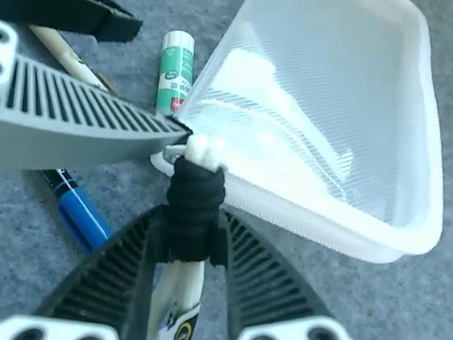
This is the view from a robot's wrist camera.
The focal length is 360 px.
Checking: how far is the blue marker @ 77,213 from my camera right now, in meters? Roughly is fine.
Around 0.17 meters

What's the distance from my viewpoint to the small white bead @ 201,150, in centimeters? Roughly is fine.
Around 11 centimeters

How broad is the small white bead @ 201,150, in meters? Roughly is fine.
Around 0.01 meters

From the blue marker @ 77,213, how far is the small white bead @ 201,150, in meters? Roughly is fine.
Around 0.09 meters

